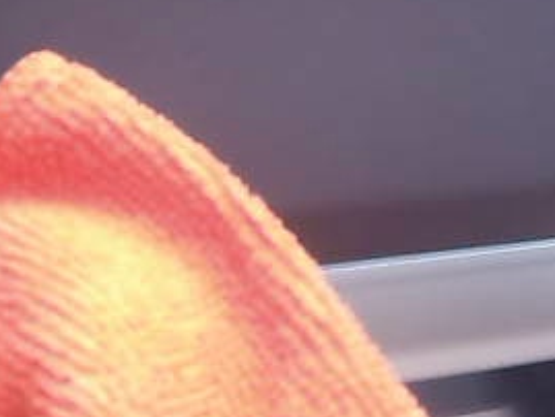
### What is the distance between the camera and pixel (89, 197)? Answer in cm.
About 12.3 centimeters

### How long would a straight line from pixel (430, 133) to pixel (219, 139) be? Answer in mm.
About 104 millimeters

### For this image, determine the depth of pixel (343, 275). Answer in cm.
About 42.7 centimeters

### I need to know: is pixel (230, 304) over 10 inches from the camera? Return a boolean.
False

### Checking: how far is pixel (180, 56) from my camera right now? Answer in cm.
About 35.1 centimeters

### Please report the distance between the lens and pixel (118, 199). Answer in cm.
About 12.4 centimeters

